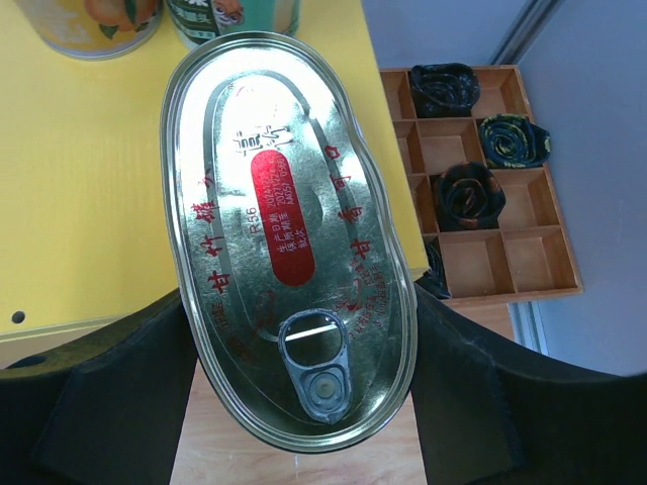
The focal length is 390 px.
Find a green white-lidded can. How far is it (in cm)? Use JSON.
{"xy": [200, 20], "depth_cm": 16.8}
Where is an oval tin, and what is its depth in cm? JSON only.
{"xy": [286, 245], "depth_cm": 12.5}
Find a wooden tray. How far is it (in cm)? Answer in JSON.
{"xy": [518, 262], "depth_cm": 53.7}
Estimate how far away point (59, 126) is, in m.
0.179
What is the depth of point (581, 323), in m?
0.493
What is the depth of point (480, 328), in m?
0.098
